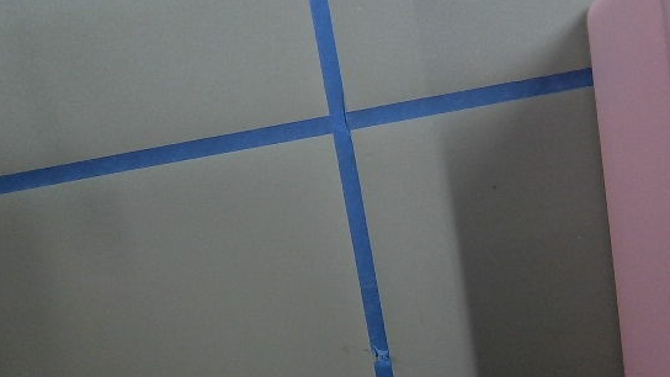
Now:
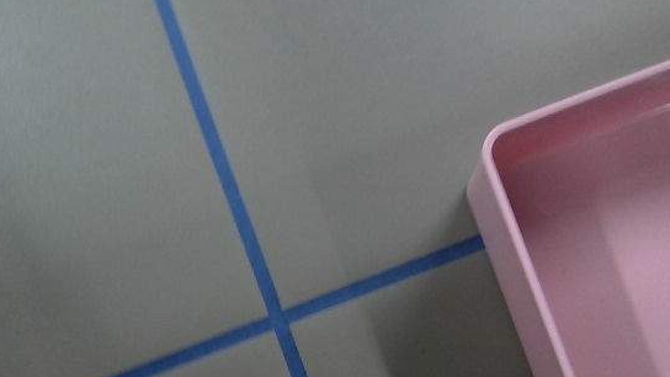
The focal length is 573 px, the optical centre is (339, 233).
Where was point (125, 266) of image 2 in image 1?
[172, 26]
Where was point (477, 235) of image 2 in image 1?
[587, 69]
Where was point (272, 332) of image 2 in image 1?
[330, 134]
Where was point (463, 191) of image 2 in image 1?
[583, 15]
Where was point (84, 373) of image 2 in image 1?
[110, 142]
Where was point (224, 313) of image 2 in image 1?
[280, 103]
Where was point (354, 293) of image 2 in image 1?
[431, 108]
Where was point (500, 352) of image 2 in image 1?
[578, 204]
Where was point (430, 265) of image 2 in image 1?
[524, 92]
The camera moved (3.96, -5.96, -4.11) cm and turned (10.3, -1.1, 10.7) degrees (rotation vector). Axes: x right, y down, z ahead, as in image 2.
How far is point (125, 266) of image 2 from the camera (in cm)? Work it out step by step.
Same point in image 1: (172, 26)
Lens distortion: small
With the camera's turn undone = (172, 26) rotated by (-10.3, 1.1, -10.7) degrees = (166, 168)
Parallax in y = 168 - 266 = -98 px
Pixels from centre = 168 - 233 = -65 px
Depth = (focal length · move down - pixels from centre · move ahead) / parallax = (573 · (-5.96) - (-65) · (-4.11)) / (-98) = (-3415.08 - 267.15) / (-98) = -3682.23 / (-98) = 37.6 cm
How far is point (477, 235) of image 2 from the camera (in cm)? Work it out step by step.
Same point in image 1: (587, 69)
Lens distortion: small
With the camera's turn undone = (587, 69) rotated by (-10.3, 1.1, -10.7) degrees = (565, 133)
Parallax in y = 133 - 235 = -102 px
Pixels from centre = 133 - 233 = -100 px
Depth = (focal length · move down - pixels from centre · move ahead) / parallax = (573 · (-5.96) - (-100) · (-4.11)) / (-102) = (-3415.08 - 411) / (-102) = -3826.08 / (-102) = 37.5 cm
